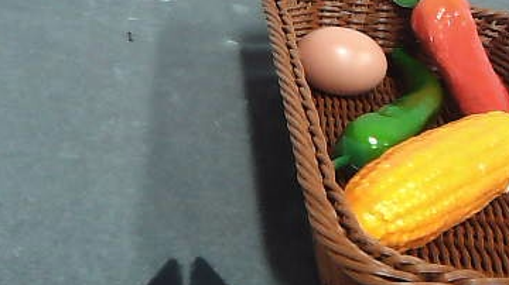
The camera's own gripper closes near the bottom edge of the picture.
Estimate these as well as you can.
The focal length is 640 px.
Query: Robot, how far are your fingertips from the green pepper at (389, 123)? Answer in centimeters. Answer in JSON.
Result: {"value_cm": 25.2}
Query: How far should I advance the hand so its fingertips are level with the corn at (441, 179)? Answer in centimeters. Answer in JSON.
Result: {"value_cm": 15.9}
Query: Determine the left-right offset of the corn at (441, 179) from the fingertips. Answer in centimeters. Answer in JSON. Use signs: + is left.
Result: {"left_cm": -11.4}
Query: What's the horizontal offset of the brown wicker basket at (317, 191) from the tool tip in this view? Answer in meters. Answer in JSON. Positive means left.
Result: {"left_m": -0.049}
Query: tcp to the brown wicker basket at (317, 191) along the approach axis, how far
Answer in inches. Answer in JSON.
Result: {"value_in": 4.6}
